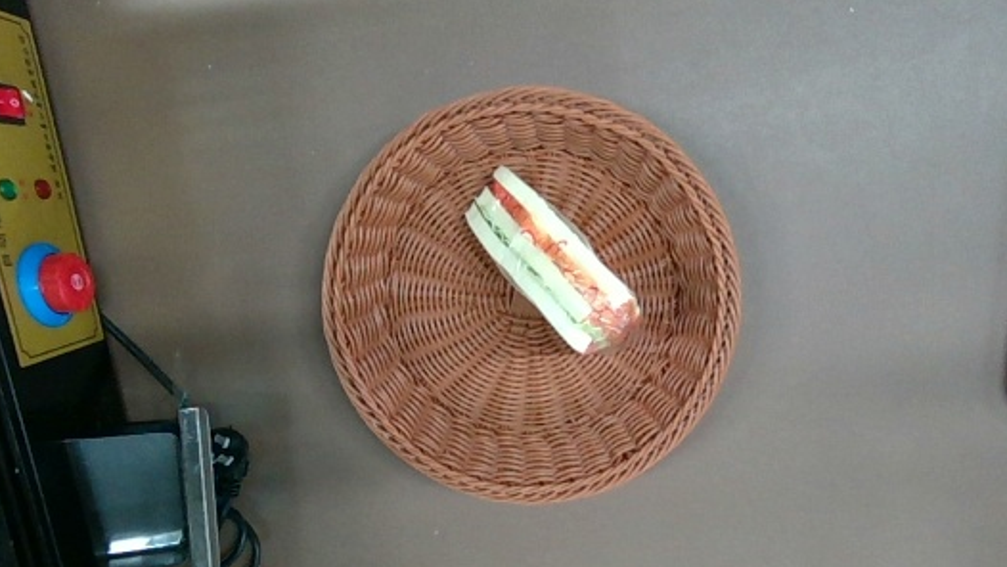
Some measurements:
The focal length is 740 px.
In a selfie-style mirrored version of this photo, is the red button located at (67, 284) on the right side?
yes
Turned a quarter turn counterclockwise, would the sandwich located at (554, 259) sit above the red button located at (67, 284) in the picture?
yes
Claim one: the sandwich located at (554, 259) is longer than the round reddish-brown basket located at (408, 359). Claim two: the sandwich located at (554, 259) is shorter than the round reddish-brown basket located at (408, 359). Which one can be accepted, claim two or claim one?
claim two
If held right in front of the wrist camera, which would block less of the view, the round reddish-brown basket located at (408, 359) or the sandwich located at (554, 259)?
the sandwich
